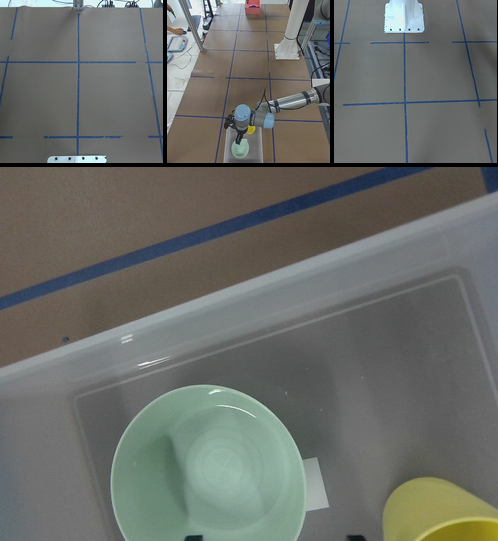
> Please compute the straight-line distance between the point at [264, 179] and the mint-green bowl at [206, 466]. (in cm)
20.7 centimetres
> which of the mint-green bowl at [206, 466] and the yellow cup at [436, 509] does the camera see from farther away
the mint-green bowl
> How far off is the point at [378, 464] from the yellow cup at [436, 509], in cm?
6.2 centimetres
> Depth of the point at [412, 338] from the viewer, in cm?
23.6 centimetres
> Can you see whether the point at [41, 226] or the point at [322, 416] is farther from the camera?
the point at [41, 226]
